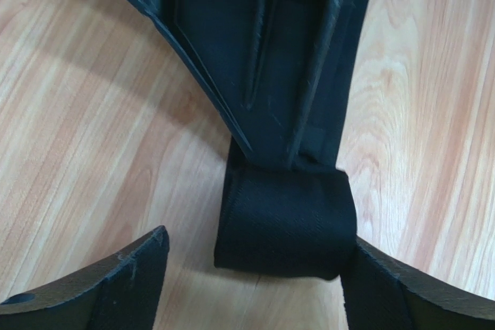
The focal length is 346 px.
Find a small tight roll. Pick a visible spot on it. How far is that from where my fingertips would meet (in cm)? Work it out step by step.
Where the fingertips would meet: pixel (251, 238), depth ≈ 14.9 cm
Small tight roll: pixel (284, 223), depth ≈ 12.8 cm
Forward = object depth − fingertip depth = 12.8 − 14.9 = -2.1 cm
Right of the fingertips ≈ 1.2 cm
Down from the fingertips ≈ -0.8 cm
Total distance = √(forward² + right² + down²) = √((-2.1)² + 1.2² + (-0.8)²) = 2.5 cm
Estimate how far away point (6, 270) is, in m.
0.14
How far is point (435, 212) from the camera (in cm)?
17.4
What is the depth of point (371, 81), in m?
0.18
